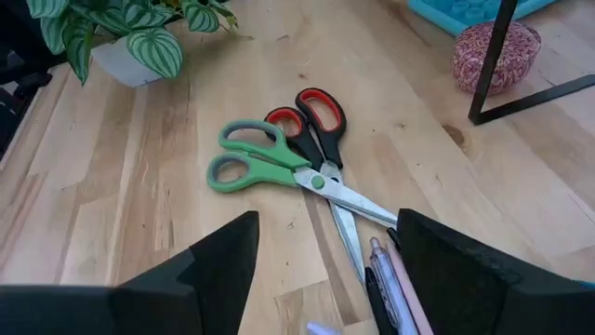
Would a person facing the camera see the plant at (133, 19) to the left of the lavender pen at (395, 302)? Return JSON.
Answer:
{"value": "no"}
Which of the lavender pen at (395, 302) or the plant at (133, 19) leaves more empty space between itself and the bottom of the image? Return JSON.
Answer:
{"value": "the plant"}
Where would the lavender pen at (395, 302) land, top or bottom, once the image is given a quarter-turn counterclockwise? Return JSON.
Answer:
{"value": "top"}
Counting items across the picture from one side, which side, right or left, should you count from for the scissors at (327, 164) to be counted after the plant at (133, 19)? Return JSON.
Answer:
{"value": "left"}
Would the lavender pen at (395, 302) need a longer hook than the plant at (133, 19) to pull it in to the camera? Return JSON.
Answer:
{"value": "no"}
